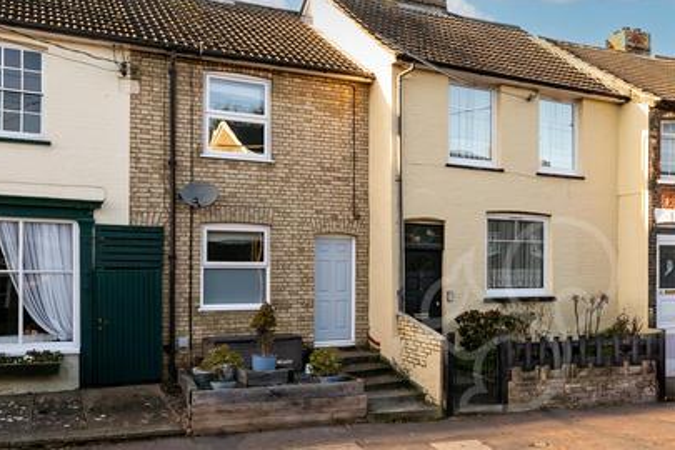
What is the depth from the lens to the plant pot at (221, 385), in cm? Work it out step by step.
Edges: (210, 385), (236, 384)
Physical size across the line of sight ≈ 38.7 cm
Size in the image = √((236 - 210)² + (385 - 384)²) = 26 px
Focal length ≈ 740 px
Distance = focal length · physical size / size in the image = 740 · 38.7 / 26 = 1101.5 cm
